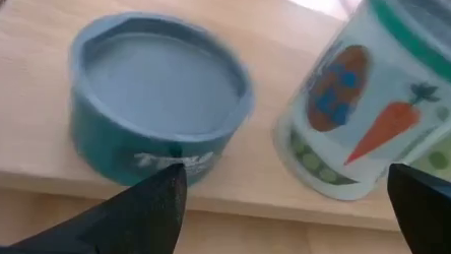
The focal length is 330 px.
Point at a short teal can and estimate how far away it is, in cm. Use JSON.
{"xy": [157, 137], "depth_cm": 9.8}
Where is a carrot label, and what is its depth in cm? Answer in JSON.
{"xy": [387, 127], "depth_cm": 12.1}
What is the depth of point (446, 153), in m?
0.15
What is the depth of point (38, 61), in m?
0.14
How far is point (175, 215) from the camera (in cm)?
9.3
